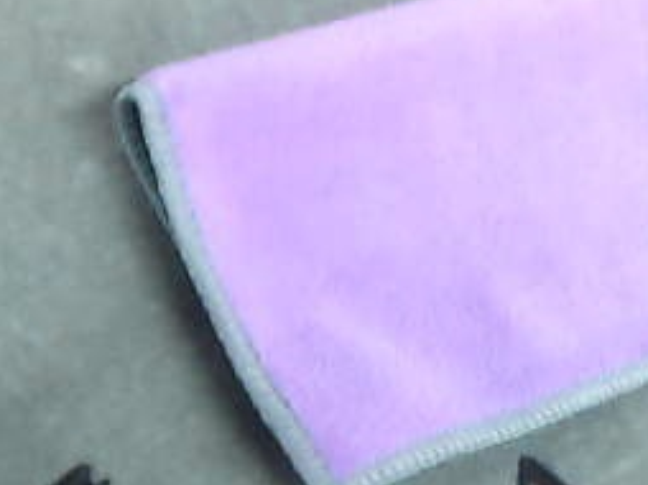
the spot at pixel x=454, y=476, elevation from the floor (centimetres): 0
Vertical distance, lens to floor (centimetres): 27
